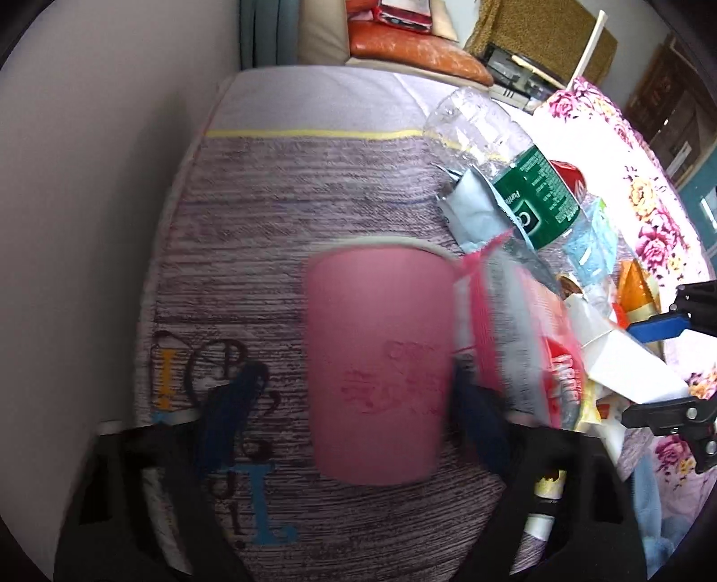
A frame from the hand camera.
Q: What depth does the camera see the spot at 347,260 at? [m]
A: 0.106m, roughly.
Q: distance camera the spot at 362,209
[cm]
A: Its depth is about 20.0cm.
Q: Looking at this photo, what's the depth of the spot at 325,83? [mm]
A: Around 287mm.
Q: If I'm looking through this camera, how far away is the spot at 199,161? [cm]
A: I'd say 20.0cm.
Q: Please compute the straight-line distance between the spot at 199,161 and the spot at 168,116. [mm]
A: 208mm
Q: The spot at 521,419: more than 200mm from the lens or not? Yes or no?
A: no
